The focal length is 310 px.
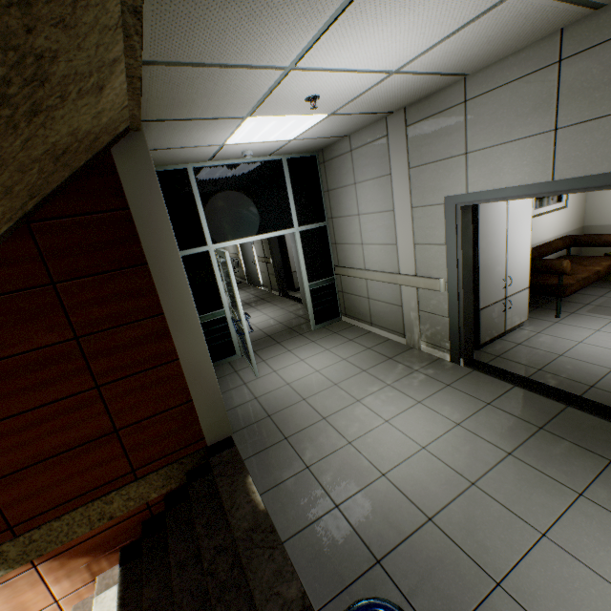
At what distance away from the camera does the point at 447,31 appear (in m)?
2.07

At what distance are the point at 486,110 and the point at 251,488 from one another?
424 cm

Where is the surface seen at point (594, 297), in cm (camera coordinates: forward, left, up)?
(540, -511, 14)

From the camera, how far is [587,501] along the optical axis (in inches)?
86.4

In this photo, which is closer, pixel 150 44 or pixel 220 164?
pixel 150 44

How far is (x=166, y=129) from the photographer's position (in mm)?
2957

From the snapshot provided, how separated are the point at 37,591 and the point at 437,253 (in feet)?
18.2

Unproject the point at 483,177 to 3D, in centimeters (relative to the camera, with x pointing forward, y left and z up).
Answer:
(318, -185, 133)

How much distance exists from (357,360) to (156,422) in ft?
9.35

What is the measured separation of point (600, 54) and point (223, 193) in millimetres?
4410

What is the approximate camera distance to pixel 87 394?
2828 mm

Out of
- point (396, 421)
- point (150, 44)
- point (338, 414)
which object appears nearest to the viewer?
point (150, 44)

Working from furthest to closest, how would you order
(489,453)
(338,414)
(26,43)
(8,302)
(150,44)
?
1. (338,414)
2. (489,453)
3. (8,302)
4. (150,44)
5. (26,43)

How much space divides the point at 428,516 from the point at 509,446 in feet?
3.54

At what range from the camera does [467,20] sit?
197cm

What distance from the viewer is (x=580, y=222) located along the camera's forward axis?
6.43 m

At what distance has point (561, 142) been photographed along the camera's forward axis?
2.55 m

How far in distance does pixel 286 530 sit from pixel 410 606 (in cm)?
95

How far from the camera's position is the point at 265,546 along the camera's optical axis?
229 centimetres

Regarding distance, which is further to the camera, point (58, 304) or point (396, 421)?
point (396, 421)

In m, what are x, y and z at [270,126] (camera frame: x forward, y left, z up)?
(3.48, 0.40, 2.04)

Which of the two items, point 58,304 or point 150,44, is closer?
point 150,44

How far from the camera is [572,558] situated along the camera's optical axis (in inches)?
74.6
